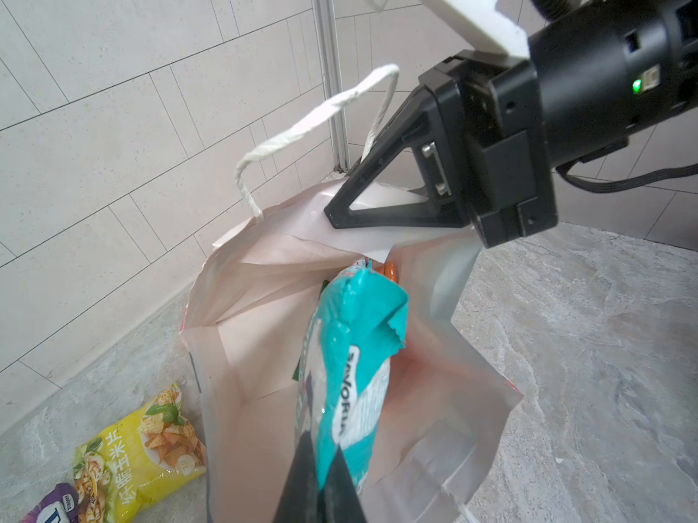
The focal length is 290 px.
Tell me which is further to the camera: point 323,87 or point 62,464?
point 323,87

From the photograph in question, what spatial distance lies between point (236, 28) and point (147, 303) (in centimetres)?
52.0

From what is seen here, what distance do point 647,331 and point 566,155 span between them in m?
0.40

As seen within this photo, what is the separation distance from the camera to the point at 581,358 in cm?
39.0

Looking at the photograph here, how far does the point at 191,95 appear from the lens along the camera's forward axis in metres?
0.51

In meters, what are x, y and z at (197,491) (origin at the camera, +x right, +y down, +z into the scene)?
(-0.181, 0.258, 0.315)

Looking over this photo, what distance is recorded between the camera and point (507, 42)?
4.90 inches

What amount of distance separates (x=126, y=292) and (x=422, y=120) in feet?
1.92

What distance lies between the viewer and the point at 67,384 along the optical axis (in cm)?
45.6

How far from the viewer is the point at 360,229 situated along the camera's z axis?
19.5cm

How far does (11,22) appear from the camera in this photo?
320 mm

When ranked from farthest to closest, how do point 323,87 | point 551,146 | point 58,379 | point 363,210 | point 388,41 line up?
point 323,87 > point 388,41 > point 58,379 > point 363,210 > point 551,146

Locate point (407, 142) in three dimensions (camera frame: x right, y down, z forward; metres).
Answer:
(0.029, -0.057, 0.158)

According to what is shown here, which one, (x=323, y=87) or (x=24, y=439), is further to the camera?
(x=323, y=87)

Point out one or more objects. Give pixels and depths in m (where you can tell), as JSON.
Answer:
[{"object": "orange packet", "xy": [391, 270]}, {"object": "teal packet", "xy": [356, 362], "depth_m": 0.083}]

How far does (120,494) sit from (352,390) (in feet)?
1.32

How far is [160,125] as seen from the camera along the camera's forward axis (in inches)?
18.89

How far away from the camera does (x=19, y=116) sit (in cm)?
34.0
